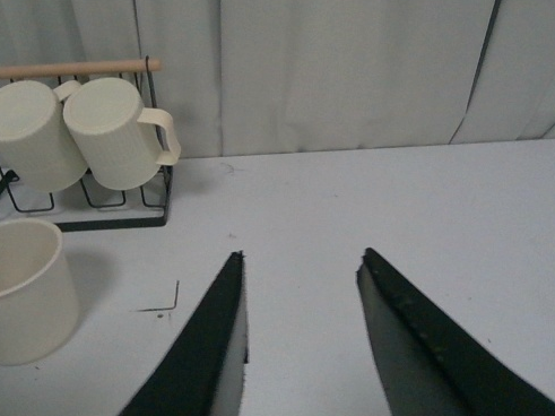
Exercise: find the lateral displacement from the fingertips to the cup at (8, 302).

177 mm to the left

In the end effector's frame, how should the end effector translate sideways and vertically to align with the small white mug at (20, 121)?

213 mm to the left, 105 mm down

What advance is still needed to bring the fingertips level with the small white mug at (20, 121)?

292 mm

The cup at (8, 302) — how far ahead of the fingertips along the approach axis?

146 mm

